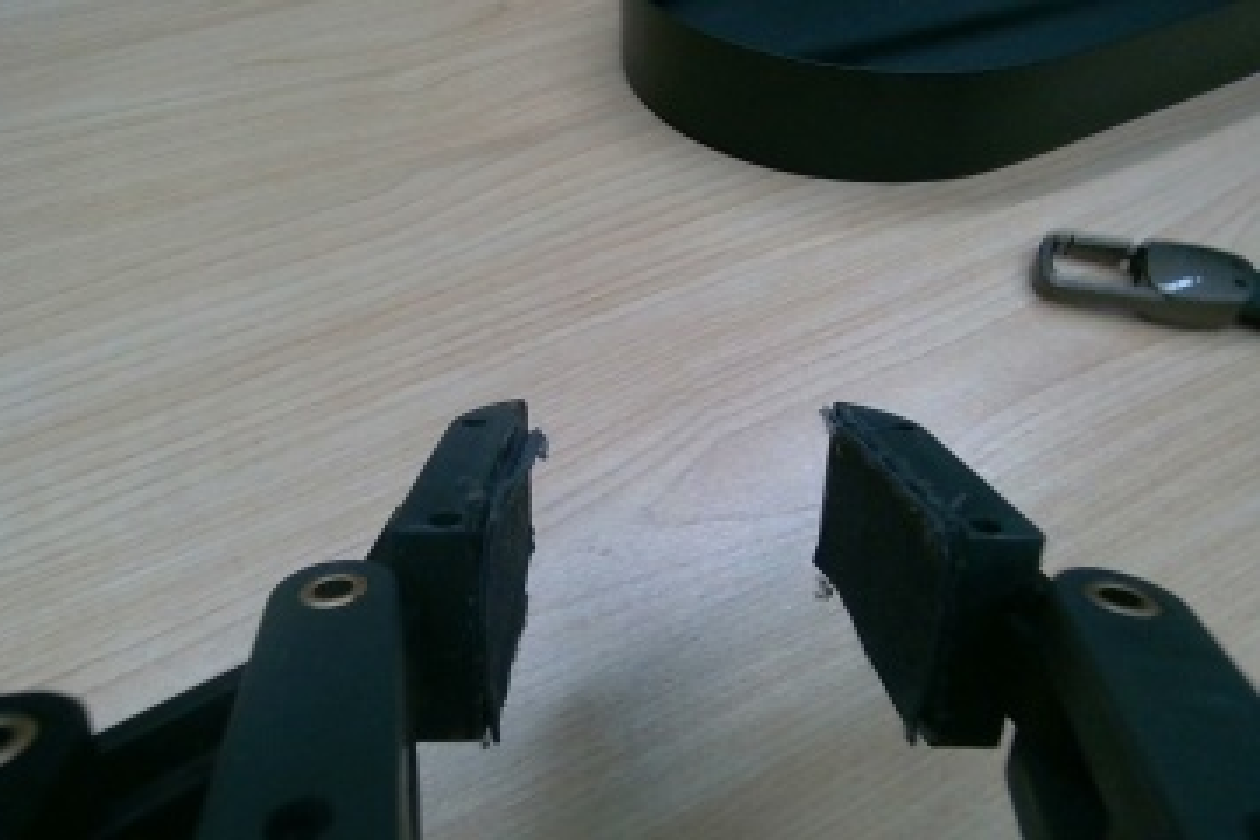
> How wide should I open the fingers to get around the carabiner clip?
roughly 1.8 cm
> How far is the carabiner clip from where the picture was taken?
It's roughly 16.3 cm from the lens.
